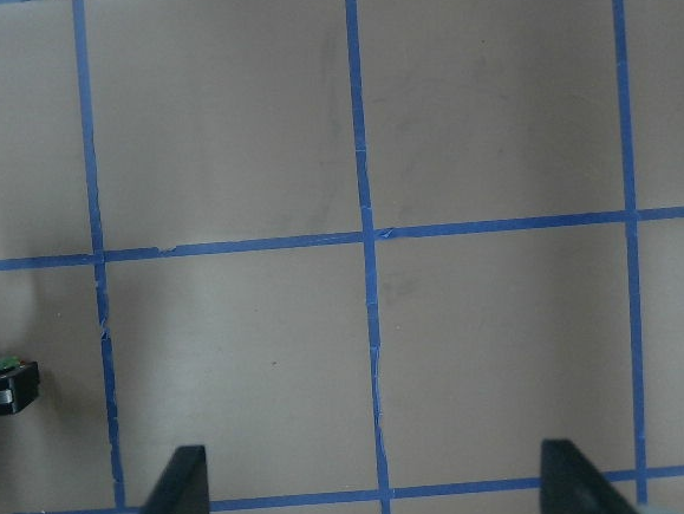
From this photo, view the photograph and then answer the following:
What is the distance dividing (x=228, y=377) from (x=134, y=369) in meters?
0.086

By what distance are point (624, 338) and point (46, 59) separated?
1.884ft

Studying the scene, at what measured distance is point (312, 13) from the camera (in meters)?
0.482

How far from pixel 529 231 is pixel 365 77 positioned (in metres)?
0.200

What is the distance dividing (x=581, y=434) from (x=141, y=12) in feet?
1.798

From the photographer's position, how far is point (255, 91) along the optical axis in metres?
0.484

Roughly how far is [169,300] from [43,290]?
4.51 inches

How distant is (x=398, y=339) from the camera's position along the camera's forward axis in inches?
19.62

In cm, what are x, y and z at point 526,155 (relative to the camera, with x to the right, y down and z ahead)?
(16.4, -9.0, 49.2)

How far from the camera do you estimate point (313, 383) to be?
1.636 feet

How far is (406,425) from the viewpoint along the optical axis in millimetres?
502

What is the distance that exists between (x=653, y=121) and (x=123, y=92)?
0.471 metres

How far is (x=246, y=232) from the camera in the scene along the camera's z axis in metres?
0.490

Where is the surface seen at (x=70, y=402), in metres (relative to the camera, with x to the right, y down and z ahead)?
(-0.248, 0.133, 0.494)

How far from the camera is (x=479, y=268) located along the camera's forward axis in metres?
0.497

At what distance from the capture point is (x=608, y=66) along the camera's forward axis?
0.489m

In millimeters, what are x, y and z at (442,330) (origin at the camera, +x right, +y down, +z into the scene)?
(91, 66, 499)

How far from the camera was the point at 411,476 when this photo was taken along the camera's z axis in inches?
19.87
